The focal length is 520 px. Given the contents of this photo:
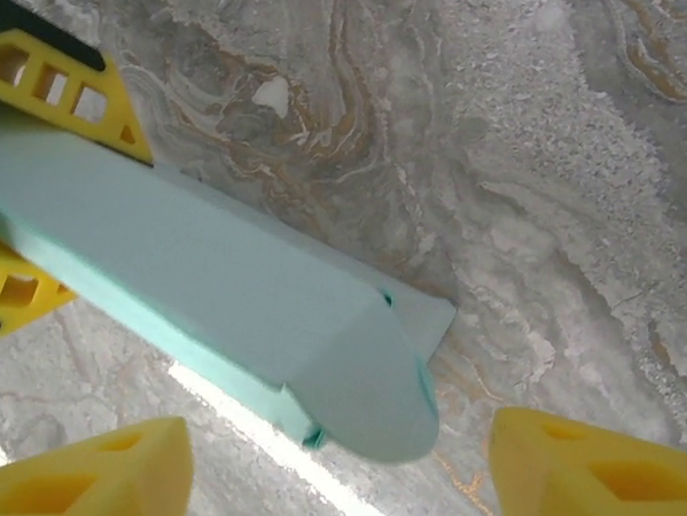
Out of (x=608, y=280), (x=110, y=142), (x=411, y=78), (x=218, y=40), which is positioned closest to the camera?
(x=110, y=142)

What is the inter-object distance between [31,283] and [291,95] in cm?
14.1

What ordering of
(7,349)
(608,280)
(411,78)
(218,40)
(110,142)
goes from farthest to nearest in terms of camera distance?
(7,349) → (218,40) → (411,78) → (608,280) → (110,142)

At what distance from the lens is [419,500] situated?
0.700 ft

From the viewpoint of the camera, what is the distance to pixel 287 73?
251mm

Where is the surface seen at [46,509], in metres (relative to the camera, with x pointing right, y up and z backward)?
(-0.042, -0.035, -0.073)

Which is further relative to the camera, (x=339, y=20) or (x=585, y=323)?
(x=339, y=20)

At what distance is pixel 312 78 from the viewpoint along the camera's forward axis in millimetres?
246

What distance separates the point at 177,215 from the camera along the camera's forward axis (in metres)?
0.138

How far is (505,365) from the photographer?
20.8 centimetres

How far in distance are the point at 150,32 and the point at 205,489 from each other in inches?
9.38

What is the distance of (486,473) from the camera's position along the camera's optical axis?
206 mm

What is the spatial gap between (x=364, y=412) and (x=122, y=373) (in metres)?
0.199

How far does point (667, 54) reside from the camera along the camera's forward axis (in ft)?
0.651

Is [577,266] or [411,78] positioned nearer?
[577,266]

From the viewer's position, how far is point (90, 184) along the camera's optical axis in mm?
145

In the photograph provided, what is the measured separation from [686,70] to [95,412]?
307mm

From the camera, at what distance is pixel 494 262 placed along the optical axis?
21.2 cm

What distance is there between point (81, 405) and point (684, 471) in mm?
277

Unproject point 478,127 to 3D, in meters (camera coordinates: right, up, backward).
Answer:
(0.057, 0.055, -0.219)

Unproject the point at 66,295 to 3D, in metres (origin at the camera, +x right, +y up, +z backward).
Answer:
(-0.093, -0.012, -0.173)

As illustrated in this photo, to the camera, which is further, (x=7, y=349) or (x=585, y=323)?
(x=7, y=349)

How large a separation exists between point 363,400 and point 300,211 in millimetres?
147
